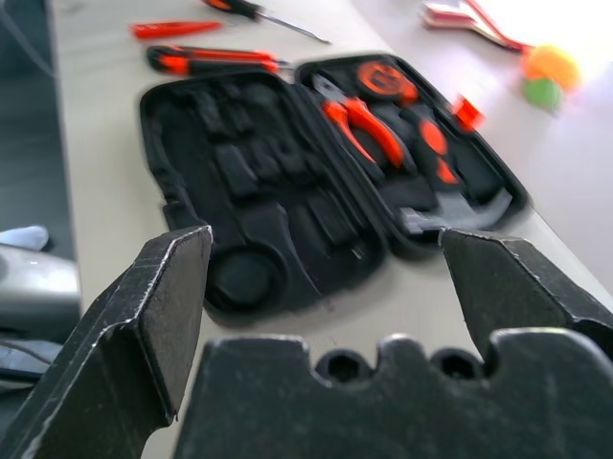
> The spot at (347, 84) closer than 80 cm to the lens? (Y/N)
Y
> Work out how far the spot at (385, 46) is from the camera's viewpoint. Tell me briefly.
The distance between the lens and the spot at (385, 46) is 43.5 cm.
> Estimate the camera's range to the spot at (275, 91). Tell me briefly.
The depth of the spot at (275, 91) is 36.3 cm.
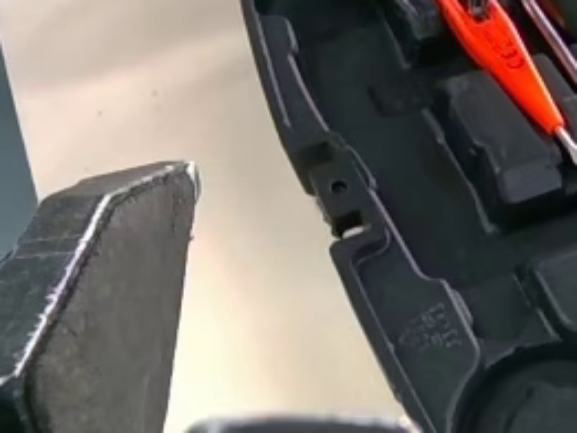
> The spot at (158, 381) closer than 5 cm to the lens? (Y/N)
N
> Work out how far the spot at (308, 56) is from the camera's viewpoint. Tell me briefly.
The distance between the lens and the spot at (308, 56) is 29.6 cm.
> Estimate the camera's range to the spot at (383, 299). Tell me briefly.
The depth of the spot at (383, 299) is 23.1 cm.
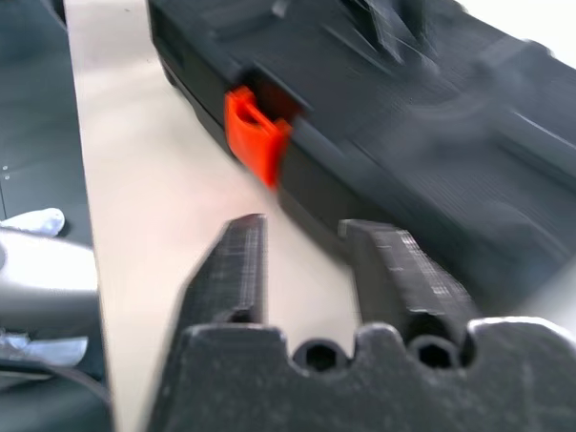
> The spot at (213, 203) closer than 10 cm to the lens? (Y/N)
N
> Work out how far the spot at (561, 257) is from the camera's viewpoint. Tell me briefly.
The distance between the lens and the spot at (561, 257) is 10.0 cm.
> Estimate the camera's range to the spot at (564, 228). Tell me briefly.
The depth of the spot at (564, 228) is 10.5 cm.
